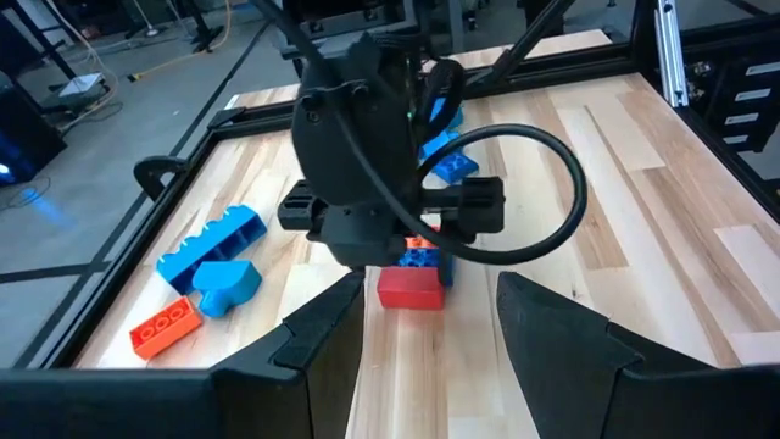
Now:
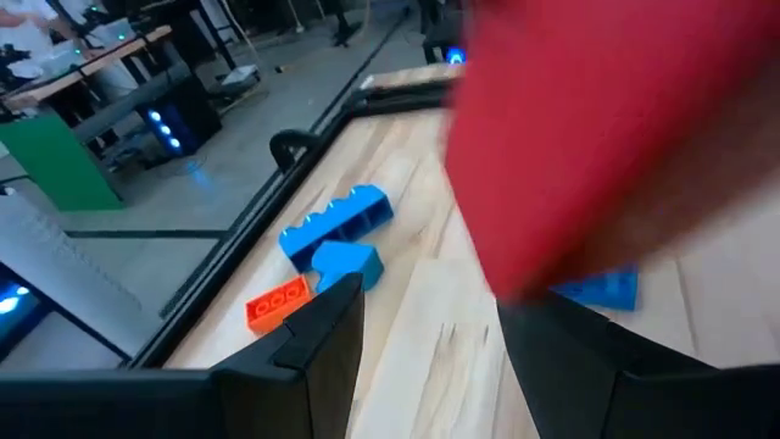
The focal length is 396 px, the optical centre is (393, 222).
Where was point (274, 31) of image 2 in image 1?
[121, 33]
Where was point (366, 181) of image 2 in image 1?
[238, 201]
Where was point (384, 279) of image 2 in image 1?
[262, 289]
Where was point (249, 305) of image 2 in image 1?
[132, 332]
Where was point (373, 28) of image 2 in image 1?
[238, 32]
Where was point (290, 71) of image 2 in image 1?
[146, 79]
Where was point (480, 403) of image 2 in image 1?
hidden
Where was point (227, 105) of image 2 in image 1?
[70, 120]
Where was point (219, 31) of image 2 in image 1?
[46, 32]
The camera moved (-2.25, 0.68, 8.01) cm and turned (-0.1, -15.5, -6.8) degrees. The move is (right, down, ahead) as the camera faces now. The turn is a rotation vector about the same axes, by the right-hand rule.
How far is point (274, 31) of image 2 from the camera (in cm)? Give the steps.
Match in image 1: (121, 33)
Lens distortion: small
Without the rotation = (121, 33) rotated by (0.1, 15.5, 6.8) degrees = (277, 34)
Parallax in x = 277 - 274 = 3 px, too small to triangulate
Depth by eye: about 504.8 cm
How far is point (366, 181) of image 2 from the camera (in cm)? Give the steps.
Match in image 1: (238, 201)
Lens distortion: small
Without the rotation = (238, 201) rotated by (0.1, 15.5, 6.8) degrees = (355, 191)
Parallax in x = 355 - 366 = -11 px
Pixels from centre = 355 - 393 = -38 px
Depth = (focal length * move right - pixels from centre * move ahead) / parallax = (396 * (-2.25) - (-38) * 8.01) / (-11) = (-891 - (-304.38)) / (-11) = -586.62 / (-11) = 53.3 cm
